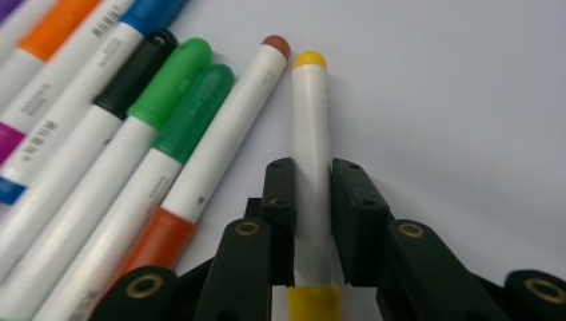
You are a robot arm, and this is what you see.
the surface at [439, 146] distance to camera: 126 mm
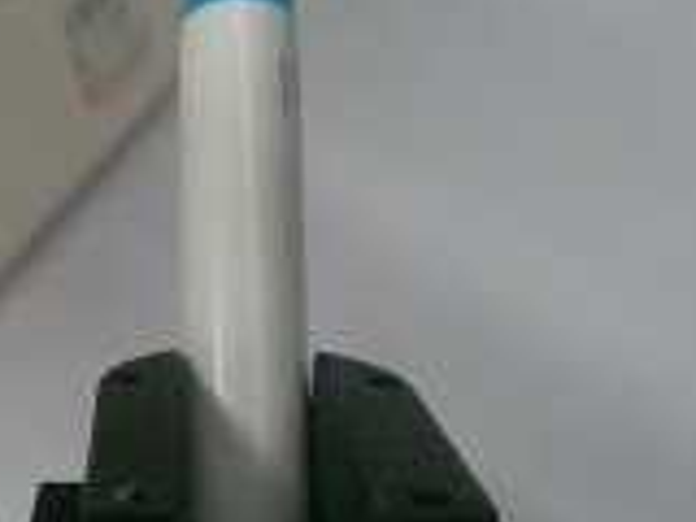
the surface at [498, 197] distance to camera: 254 mm
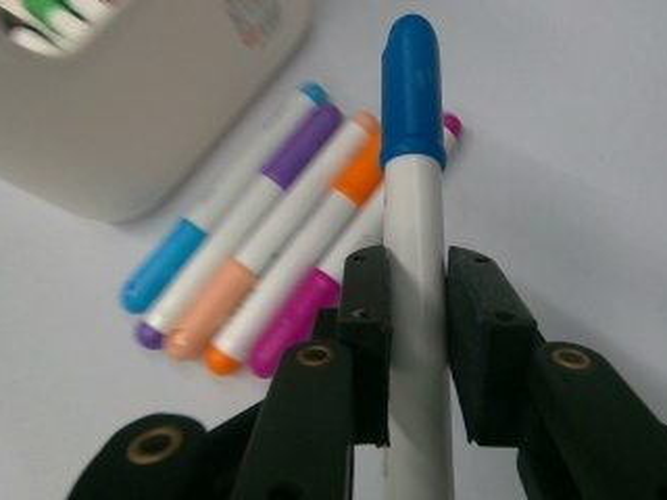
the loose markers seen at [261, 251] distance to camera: 196 mm
